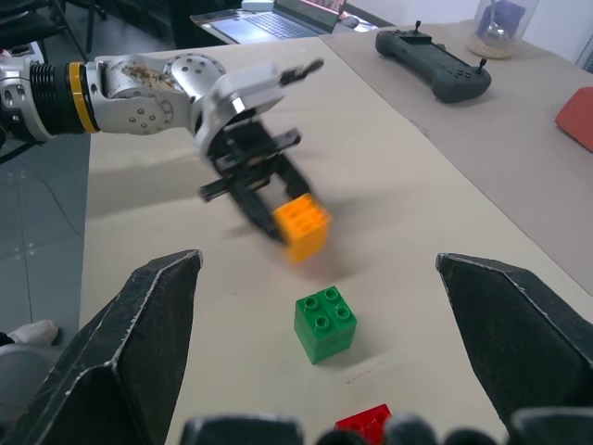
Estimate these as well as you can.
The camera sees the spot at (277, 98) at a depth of 27.1 centimeters.
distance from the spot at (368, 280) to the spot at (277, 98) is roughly 15.8 centimeters
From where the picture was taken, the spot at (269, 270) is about 30.2 centimeters away.
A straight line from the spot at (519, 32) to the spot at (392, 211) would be 51.6 centimeters long.
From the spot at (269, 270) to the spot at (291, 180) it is 7.9 centimeters.
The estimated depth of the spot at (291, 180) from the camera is 31.5 centimeters.
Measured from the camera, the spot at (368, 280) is 29.7 centimeters away.
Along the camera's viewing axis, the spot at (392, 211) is 35.8 centimeters out.
